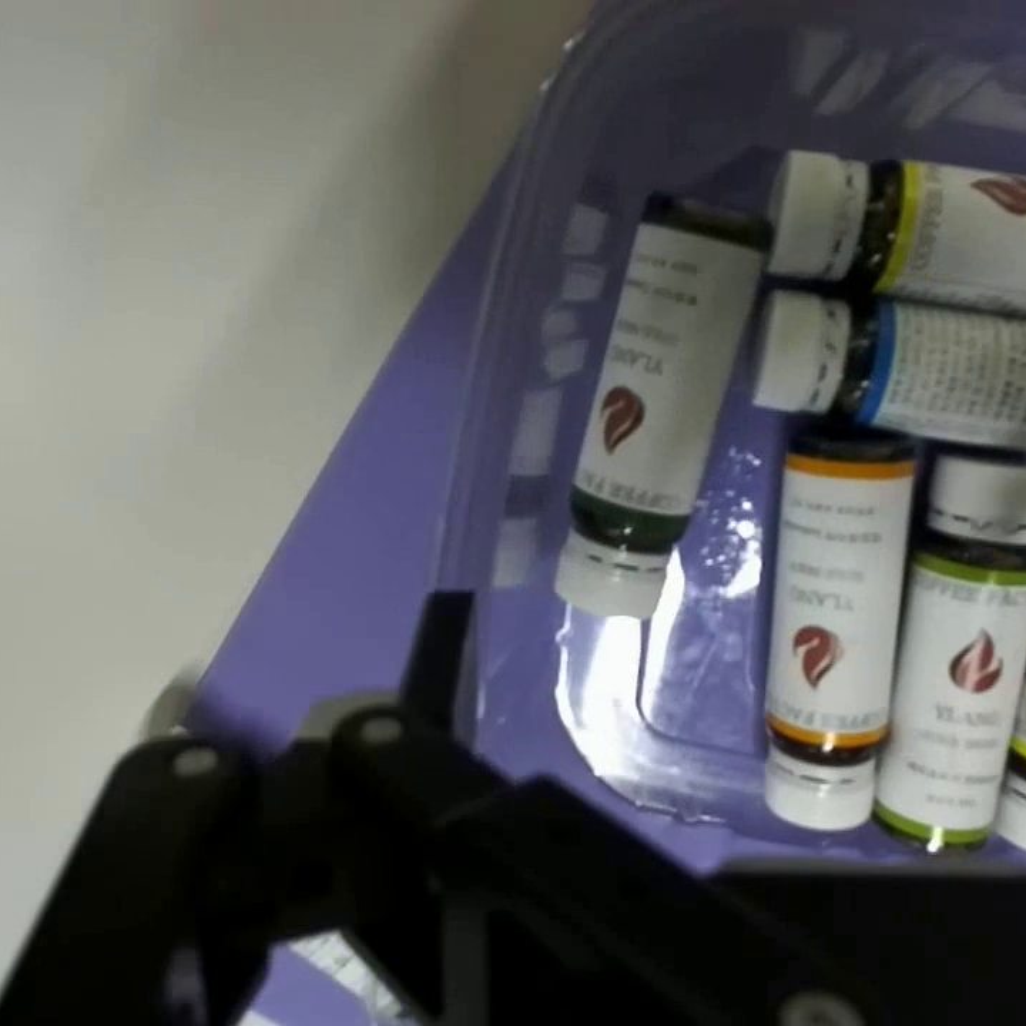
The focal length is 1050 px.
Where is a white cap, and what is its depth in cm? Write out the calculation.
Location: (607, 579)
Edge pixels: (558, 565), (661, 593)
Apparent size = sqrt((661 - 558)^2 + (593 - 565)^2) = 107 px
Actual size ≈ 2.1 cm
Depth = focal length * actual size / apparent size = 1050 * 2.1 / 107 = 20.6 cm
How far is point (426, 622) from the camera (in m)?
0.14
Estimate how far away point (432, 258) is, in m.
0.21
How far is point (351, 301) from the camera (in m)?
0.21
